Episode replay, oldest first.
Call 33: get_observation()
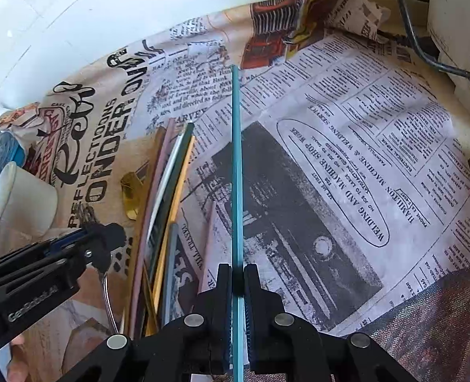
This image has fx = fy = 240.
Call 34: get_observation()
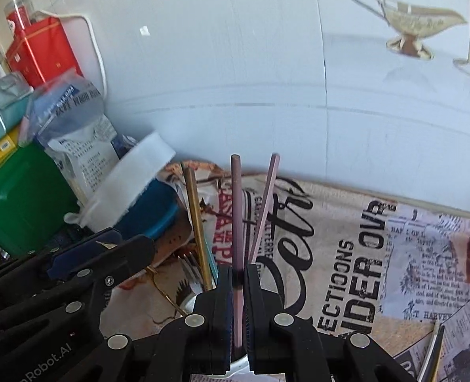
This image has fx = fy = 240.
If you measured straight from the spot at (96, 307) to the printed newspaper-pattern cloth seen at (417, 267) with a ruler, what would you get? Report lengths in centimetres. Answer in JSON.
{"value_cm": 37.0}
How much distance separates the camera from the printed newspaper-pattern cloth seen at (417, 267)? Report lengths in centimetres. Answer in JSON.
{"value_cm": 26.2}
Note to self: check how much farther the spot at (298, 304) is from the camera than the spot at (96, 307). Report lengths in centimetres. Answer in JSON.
{"value_cm": 20.1}
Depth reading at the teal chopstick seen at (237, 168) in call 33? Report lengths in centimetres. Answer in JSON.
{"value_cm": 14.3}
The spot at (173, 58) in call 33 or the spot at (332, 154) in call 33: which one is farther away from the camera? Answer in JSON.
{"value": "spot at (173, 58) in call 33"}
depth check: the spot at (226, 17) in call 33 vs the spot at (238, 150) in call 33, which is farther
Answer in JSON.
{"value": "spot at (226, 17) in call 33"}
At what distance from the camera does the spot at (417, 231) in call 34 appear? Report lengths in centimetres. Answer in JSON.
{"value_cm": 30.0}
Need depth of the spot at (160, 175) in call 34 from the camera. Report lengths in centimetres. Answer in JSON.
{"value_cm": 34.9}
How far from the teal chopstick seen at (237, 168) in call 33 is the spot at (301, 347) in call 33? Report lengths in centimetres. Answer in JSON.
{"value_cm": 10.4}
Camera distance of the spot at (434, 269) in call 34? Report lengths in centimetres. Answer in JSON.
{"value_cm": 25.1}
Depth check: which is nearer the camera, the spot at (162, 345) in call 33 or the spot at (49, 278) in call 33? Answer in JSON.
{"value": "spot at (162, 345) in call 33"}
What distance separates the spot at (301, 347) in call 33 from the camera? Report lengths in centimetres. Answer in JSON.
{"value_cm": 6.0}
